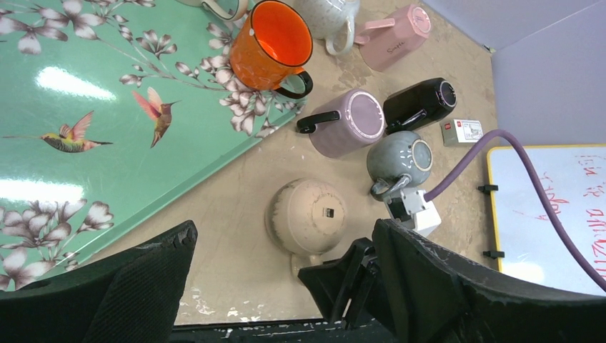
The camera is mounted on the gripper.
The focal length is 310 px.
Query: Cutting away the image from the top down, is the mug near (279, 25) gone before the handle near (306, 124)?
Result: yes
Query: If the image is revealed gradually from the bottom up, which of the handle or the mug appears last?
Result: the mug
